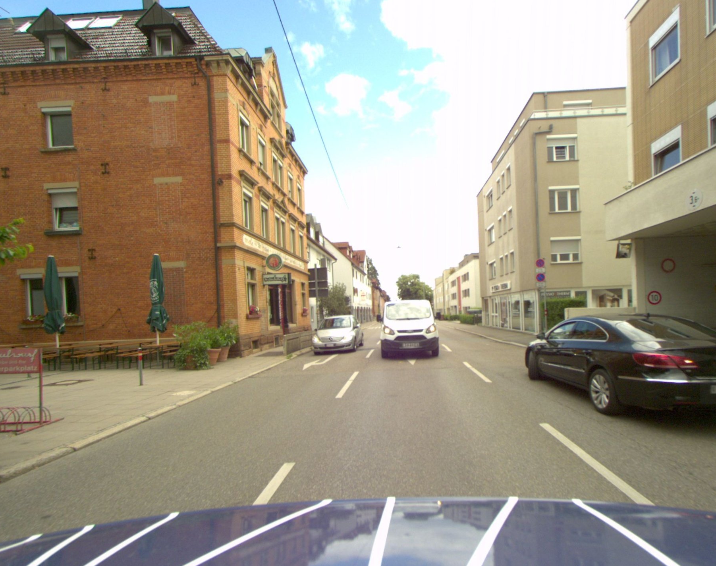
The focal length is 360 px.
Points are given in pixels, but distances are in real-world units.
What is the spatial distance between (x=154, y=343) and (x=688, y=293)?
69.8 feet

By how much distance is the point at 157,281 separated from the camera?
1273cm

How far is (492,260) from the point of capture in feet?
92.2

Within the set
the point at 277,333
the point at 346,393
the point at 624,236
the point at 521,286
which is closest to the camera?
the point at 346,393

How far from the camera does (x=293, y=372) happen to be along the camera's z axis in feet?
36.5

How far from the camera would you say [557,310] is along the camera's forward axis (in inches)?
591

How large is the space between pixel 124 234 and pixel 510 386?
15.0 meters

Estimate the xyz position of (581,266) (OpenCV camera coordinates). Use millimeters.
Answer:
(12094, -855, 18560)

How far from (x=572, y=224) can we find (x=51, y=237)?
23588 millimetres

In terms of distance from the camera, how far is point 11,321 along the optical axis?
15429mm

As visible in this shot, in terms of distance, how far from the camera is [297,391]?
8.26 m

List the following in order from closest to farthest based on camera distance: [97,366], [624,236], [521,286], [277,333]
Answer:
[624,236], [97,366], [277,333], [521,286]

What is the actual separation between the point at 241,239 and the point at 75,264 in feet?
20.9

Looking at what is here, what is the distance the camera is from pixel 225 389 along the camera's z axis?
8.98 metres

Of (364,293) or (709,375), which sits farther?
(364,293)

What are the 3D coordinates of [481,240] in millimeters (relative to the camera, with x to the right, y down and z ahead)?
(11127, -3699, 31840)

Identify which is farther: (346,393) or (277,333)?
(277,333)

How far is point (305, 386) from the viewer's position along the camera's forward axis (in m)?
8.72

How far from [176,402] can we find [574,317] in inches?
557

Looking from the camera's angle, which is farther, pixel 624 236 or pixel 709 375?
pixel 624 236

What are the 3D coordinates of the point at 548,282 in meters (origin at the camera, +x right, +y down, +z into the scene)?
(10.36, -0.01, 18.72)

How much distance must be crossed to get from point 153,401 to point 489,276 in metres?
26.1

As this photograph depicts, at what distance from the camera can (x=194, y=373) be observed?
37.7 feet
